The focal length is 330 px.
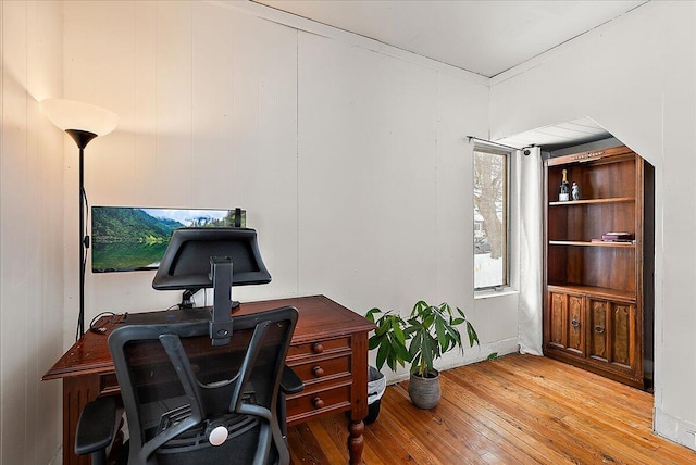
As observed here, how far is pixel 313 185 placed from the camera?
2.40 meters

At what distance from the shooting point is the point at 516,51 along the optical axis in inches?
110

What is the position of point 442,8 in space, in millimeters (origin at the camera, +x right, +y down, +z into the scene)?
(638, -1524, 2252)

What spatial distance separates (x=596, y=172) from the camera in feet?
10.8

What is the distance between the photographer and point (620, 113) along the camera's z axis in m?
2.39

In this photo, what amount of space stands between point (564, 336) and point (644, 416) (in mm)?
939

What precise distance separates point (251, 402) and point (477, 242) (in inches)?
108

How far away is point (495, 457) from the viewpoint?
6.14 feet

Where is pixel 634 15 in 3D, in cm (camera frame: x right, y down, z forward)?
(197, -149, 228)

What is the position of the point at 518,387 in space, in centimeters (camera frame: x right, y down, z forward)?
(138, 126, 269)

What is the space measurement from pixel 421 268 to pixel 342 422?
134 cm

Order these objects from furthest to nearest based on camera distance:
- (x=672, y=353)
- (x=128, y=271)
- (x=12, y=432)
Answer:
(x=672, y=353) → (x=128, y=271) → (x=12, y=432)

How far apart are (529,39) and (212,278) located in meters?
2.96

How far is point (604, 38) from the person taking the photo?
8.05ft

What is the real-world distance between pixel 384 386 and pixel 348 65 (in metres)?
2.35

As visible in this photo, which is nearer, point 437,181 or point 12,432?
point 12,432

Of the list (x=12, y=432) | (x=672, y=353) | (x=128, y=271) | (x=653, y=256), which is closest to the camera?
(x=12, y=432)

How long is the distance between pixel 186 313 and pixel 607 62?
3.32 m

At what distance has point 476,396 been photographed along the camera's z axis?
2.55 metres

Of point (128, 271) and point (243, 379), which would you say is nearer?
point (243, 379)

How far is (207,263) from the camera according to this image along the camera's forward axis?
124 cm

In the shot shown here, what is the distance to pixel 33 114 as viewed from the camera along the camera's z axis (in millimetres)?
1456

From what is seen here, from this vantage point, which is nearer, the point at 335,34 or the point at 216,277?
the point at 216,277
